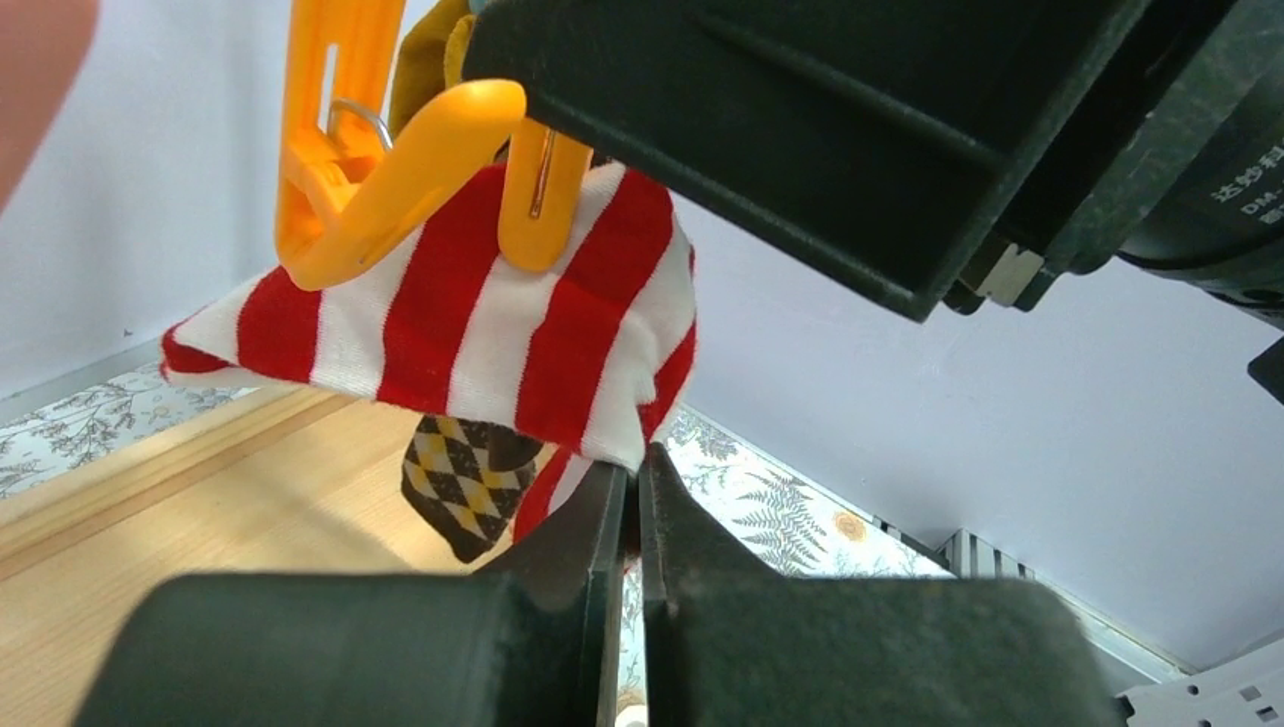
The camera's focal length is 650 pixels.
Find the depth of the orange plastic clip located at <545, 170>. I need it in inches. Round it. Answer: Roughly 5 inches.
